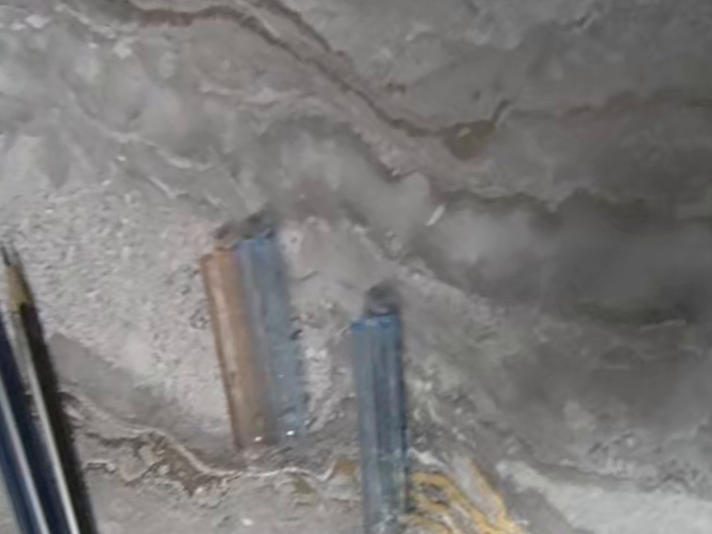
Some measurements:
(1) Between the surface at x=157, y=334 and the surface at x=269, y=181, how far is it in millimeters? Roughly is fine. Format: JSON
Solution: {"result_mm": 56}
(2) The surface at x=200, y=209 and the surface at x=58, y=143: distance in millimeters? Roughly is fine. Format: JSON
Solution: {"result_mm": 53}
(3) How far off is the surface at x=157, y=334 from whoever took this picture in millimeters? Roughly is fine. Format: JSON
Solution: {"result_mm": 195}
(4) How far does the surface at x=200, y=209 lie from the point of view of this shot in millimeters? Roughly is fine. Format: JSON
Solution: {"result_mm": 182}
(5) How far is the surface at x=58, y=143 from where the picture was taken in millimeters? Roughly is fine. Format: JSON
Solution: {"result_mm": 206}
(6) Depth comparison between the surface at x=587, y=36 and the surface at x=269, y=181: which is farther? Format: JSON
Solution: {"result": "surface at x=269, y=181"}
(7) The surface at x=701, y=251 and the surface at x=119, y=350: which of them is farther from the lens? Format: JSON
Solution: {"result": "surface at x=119, y=350"}
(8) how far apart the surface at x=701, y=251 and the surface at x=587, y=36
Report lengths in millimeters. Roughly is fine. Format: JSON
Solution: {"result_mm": 42}
